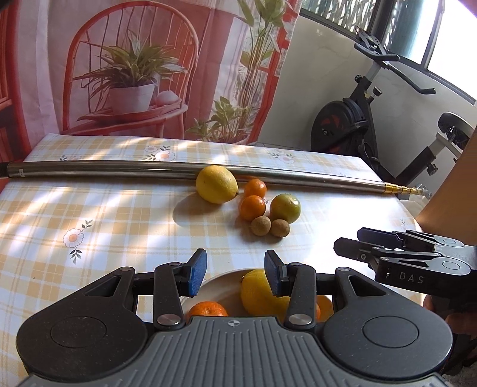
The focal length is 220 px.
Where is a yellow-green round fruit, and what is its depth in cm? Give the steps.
Position in the image: (216, 184)
Endpoints: (197, 191), (234, 177)
Size in pixels = √((234 - 197)² + (191 - 177)²) = 40 px
Actual size ≈ 5.7 cm
Depth = focal length · actual size / size in pixels = 220 · 5.7 / 40 = 31.4 cm
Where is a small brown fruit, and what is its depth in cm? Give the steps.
Position in the image: (261, 225)
Endpoints: (250, 225), (270, 225)
Size in pixels = 270 - 250 = 20 px
Actual size ≈ 2.8 cm
Depth = focal length · actual size / size in pixels = 220 · 2.8 / 20 = 30.8 cm
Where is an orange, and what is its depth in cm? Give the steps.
Position in the image: (252, 207)
Endpoints: (239, 213), (264, 201)
Size in pixels = √((264 - 239)² + (213 - 201)²) = 28 px
Actual size ≈ 4.0 cm
Depth = focal length · actual size / size in pixels = 220 · 4.0 / 28 = 31.4 cm
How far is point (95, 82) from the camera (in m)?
0.433
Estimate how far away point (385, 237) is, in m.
0.214
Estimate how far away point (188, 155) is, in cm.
43.1
